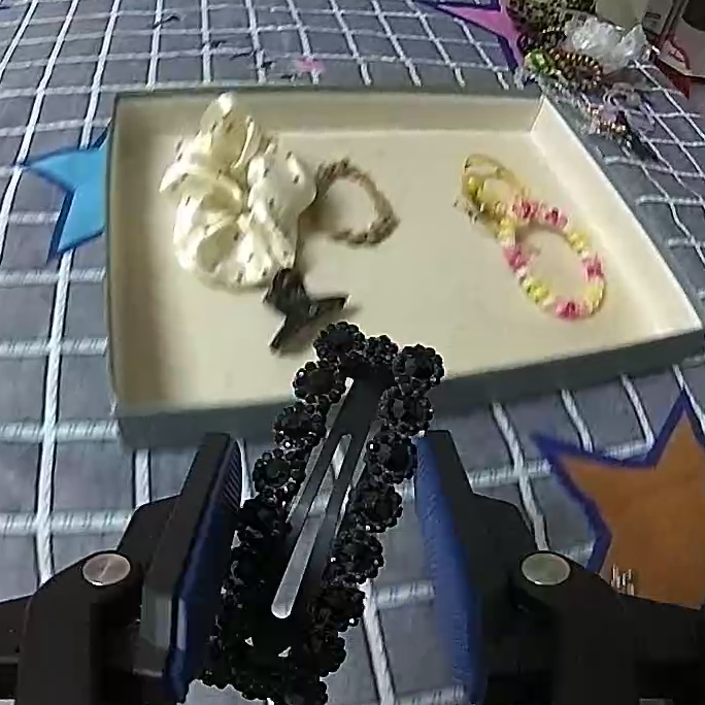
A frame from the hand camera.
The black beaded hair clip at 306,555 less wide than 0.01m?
No

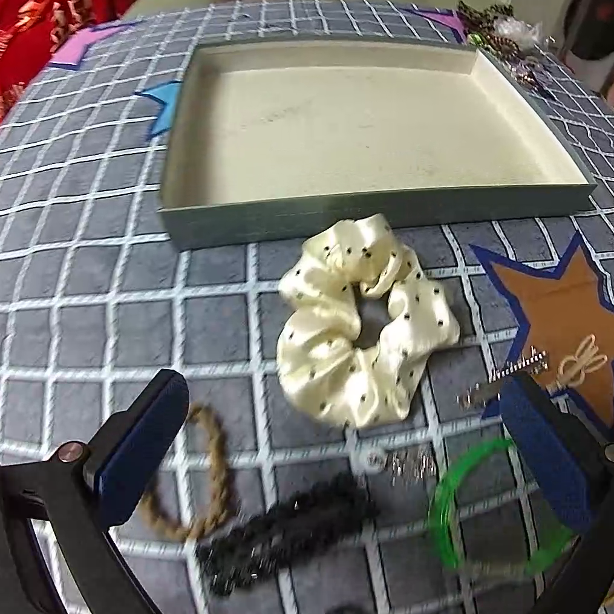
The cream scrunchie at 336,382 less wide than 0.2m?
Yes

